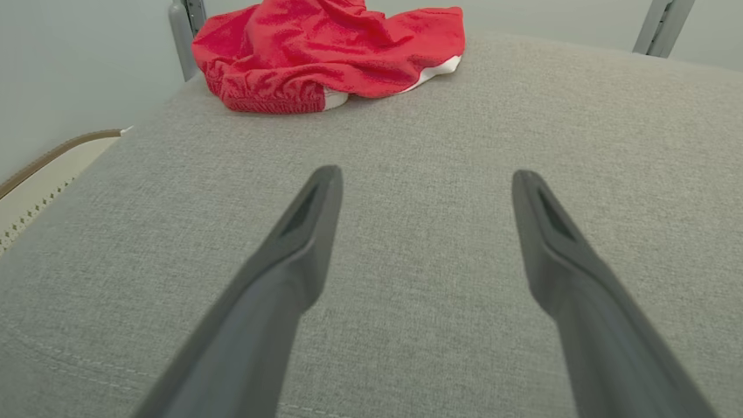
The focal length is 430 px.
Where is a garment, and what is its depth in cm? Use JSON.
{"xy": [299, 52], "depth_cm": 35.0}
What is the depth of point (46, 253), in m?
0.242
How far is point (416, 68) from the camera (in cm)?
38.1
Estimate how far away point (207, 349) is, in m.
0.061
